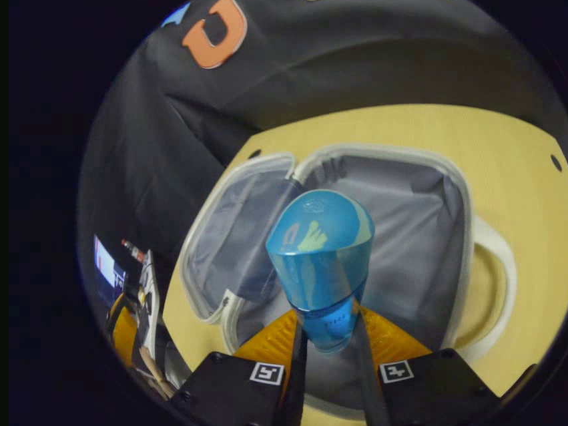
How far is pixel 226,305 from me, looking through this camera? The distance from the camera to pixel 226,305 is 20.0 centimeters.
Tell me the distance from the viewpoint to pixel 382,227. Seen from the camera, pixel 382,227 lies at a depth of 24.0 centimeters.
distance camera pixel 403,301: The picture puts pixel 403,301 at a depth of 17.9 centimeters.
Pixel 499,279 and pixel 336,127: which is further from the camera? Checking pixel 499,279 against pixel 336,127, the farther from the camera turns out to be pixel 336,127.
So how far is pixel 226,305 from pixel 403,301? The vector from pixel 226,305 to pixel 403,301 has a length of 18.9 centimeters.
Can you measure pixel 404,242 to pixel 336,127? The distance separating pixel 404,242 and pixel 336,127 is roughly 34.7 centimeters.
